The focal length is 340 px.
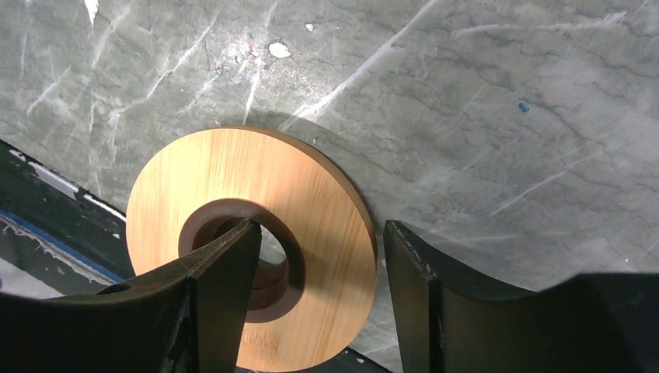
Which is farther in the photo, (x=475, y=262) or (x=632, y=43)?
(x=475, y=262)

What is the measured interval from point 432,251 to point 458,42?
6.9 centimetres

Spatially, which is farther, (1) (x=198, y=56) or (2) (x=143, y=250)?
(2) (x=143, y=250)

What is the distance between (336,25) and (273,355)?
0.488 feet

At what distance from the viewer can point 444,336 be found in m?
0.069

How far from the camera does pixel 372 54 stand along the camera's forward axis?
0.121m

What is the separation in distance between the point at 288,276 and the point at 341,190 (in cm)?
4.7

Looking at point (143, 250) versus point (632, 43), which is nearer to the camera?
point (632, 43)

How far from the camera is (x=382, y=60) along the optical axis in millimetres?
121

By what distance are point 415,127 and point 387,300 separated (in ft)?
0.307

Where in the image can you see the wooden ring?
[310,191]

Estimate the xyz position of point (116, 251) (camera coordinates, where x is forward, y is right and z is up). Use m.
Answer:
(0.221, -0.145, -0.044)

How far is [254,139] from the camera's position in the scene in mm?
130

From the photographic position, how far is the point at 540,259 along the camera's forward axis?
139 millimetres

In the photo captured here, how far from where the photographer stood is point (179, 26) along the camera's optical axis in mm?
137

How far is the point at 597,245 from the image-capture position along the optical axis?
0.130m

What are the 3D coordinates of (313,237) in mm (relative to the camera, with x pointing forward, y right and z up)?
(137, -9, -21)

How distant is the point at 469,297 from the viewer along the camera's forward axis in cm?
6.0
